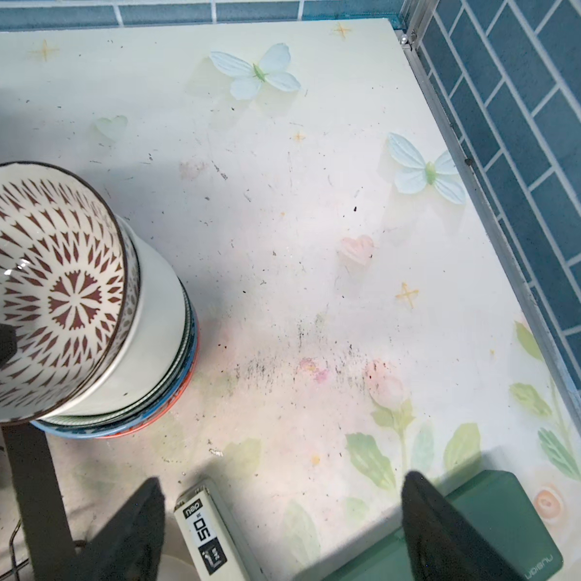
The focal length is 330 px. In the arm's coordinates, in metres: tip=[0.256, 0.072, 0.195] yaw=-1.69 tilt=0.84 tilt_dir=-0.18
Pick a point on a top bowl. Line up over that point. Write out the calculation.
Top bowl: at (21, 252)
Where the gripper would land: (262, 457)
Offset right in the picture ≈ -0.144 m
Offset up in the picture ≈ 0.109 m
Picture right, in the arm's axes = (cos(yaw), sin(yaw)) = (cos(-1.69), sin(-1.69)) = (-0.119, -0.993)
Picture up, in the arm's axes = (-sin(yaw), cos(yaw)) = (0.993, -0.119)
Move = offset right × picture right + offset up × picture up = -0.144 × (-0.119, -0.993) + 0.109 × (0.993, -0.119) = (0.125, 0.130) m
New position = tip + move = (0.256, 0.072) + (0.125, 0.130) = (0.381, 0.202) m
Distance to move = √(0.125² + 0.130²) = 0.180 m
Lined up before moving (within 0.02 m)? 0.180 ≥ 0.02, so no
